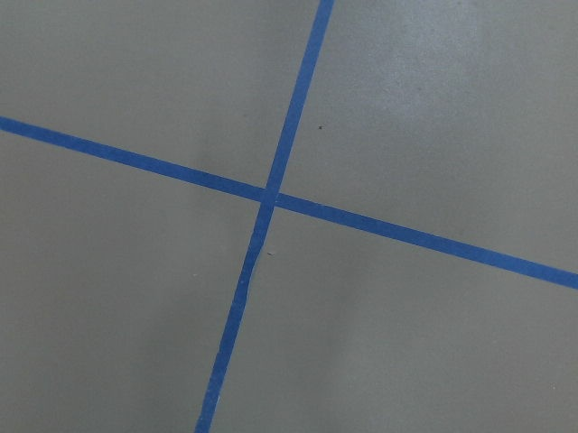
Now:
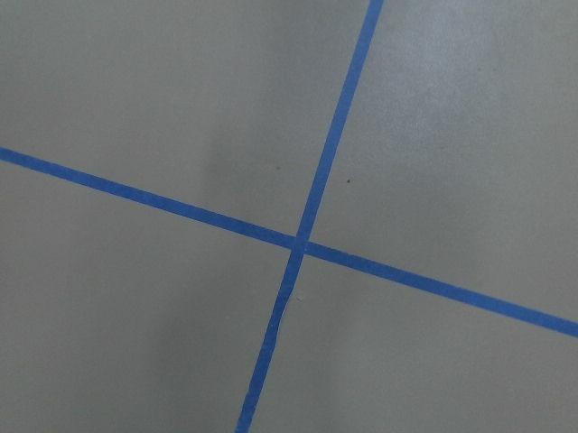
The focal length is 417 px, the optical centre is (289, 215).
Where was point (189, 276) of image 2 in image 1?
[153, 233]
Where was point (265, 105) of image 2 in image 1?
[229, 48]
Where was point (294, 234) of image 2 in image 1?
[264, 186]
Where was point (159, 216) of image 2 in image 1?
[120, 170]
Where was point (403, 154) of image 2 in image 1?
[378, 97]
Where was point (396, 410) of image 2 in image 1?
[373, 366]
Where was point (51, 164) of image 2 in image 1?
[3, 119]
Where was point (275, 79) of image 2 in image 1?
[240, 20]
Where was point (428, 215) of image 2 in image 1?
[405, 161]
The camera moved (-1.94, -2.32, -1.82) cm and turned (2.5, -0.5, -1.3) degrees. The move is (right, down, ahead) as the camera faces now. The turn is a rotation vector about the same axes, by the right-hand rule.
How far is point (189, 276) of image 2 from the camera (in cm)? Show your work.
Same point in image 1: (153, 233)
Lens distortion: small
Without the rotation = (153, 233) rotated by (-2.5, 0.5, 1.3) degrees = (156, 248)
Disparity in x = 156 − 189 = -33 px
Pixels from centre = 156 − 289 = -133 px
Depth = (focal length × move right − pixels from centre × move ahead) ÷ disparity = (417 × (-1.94) − (-133) × (-1.82)) ÷ (-33) = (-808.98 − 242.06) ÷ (-33) = -1051.04 ÷ (-33) = 31.8 cm
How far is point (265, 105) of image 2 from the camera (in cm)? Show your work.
Same point in image 1: (229, 48)
Lens distortion: small
Without the rotation = (229, 48) rotated by (-2.5, 0.5, 1.3) degrees = (237, 68)
Disparity in y = 68 − 105 = -37 px
Pixels from centre = 68 − 215 = -147 px
Depth = (focal length × move down − pixels from centre × move ahead) ÷ disparity = (417 × (-2.32) − (-147) × (-1.82)) ÷ (-37) = (-967.44 − 267.54) ÷ (-37) = -1234.98 ÷ (-37) = 33.4 cm
